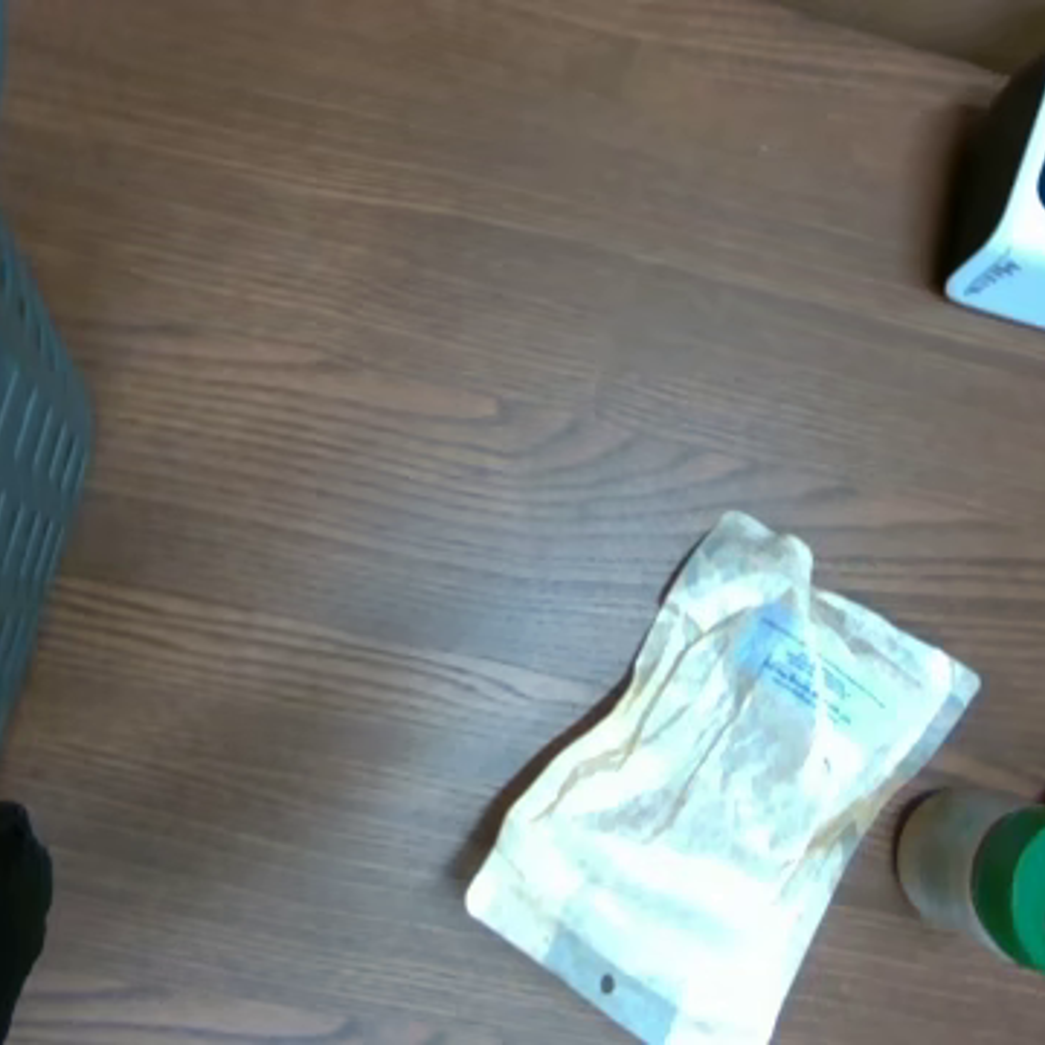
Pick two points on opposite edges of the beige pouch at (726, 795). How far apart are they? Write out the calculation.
Real size ≈ 12.3 cm
Edge pixels: (611, 713), (841, 876)
Apparent size = √((841 - 611)² + (876 - 713)²) = 282 px
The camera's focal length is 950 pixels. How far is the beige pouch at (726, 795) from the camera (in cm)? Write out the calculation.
Distance = focal length × real size / apparent size = 950 × 12.3 / 282 = 41.4 cm
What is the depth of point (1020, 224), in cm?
44.2
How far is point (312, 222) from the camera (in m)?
0.46
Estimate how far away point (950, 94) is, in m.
0.52
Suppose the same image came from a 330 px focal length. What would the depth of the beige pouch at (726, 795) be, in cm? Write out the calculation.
Distance = focal length × real size / apparent size = 330 × 12.3 / 282 = 14.4 cm
